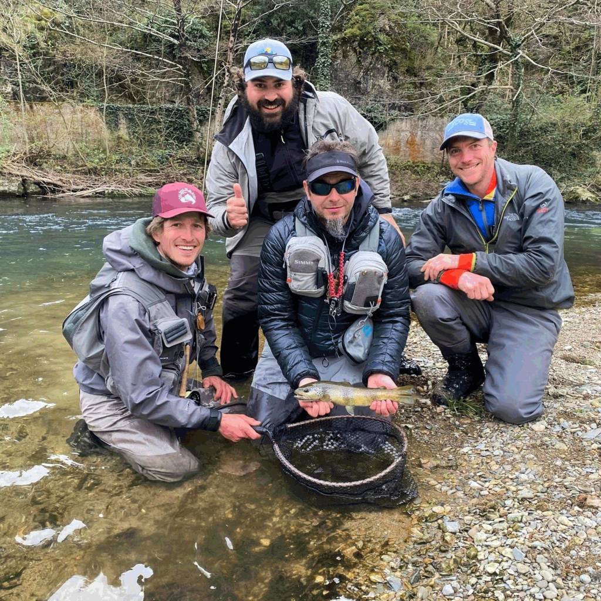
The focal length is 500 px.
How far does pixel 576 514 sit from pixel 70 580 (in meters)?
2.88

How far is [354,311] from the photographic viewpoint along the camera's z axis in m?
3.85

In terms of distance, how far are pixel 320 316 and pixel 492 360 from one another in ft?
5.08

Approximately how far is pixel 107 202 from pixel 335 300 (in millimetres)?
18913

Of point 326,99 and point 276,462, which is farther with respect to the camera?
point 326,99

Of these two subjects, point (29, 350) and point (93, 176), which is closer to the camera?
point (29, 350)

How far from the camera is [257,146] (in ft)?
15.1

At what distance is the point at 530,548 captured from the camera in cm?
271

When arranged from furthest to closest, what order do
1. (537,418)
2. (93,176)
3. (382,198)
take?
(93,176) > (382,198) > (537,418)

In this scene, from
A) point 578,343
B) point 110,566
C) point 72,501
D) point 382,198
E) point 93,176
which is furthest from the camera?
point 93,176

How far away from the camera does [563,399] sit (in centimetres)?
429

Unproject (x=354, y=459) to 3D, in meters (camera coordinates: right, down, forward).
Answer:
(0.41, 1.21, 3.79)

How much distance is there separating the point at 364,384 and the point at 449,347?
1.03 metres

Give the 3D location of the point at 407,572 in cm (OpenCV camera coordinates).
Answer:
(58, 147, 269)

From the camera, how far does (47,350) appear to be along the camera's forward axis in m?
5.79

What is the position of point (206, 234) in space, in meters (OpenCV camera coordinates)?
(-0.70, -0.49, 3.71)

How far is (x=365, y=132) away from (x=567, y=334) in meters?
3.81

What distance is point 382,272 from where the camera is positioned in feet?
12.1

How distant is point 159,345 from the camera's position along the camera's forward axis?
3420mm

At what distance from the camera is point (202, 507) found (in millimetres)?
3266

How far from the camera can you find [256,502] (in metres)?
3.34

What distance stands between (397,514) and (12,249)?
11337 mm

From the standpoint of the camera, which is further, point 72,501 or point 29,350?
point 29,350
